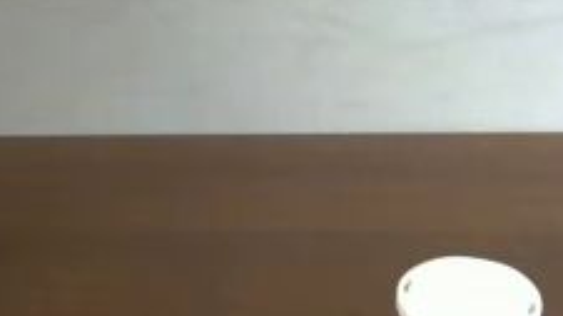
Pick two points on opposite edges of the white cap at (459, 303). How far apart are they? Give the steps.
True size ≈ 3.3 cm
Edges: (397, 303), (541, 303)
Size in pixels = 541 - 397 = 144 px
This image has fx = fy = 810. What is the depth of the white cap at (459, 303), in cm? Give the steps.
Distance = focal length · true size / size in pixels = 810 · 3.3 / 144 = 18.6 cm
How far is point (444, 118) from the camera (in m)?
0.61
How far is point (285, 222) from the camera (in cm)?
51.6
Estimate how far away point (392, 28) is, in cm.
58.4
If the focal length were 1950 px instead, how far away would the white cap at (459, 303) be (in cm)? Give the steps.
Distance = focal length · true size / size in pixels = 1950 · 3.3 / 144 = 44.7 cm
